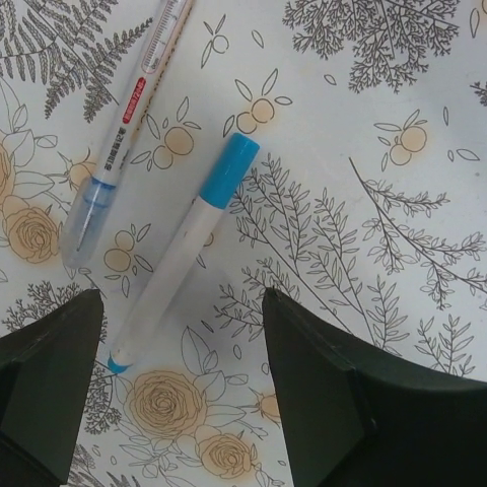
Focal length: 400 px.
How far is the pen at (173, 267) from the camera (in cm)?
18.0
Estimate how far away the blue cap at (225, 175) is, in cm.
15.8
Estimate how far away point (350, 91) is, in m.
0.157
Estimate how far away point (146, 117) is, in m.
0.170
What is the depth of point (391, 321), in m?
0.176
